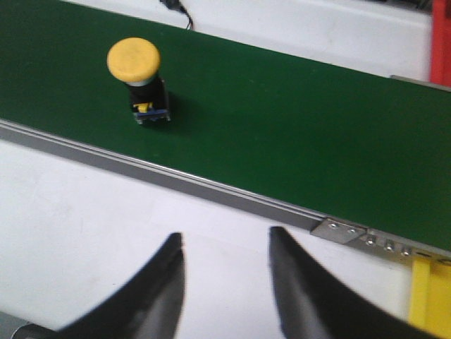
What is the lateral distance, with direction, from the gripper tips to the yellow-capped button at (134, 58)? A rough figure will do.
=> From here, 7 cm to the left.
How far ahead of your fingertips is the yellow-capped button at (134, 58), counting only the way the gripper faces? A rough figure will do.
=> Approx. 15 cm.
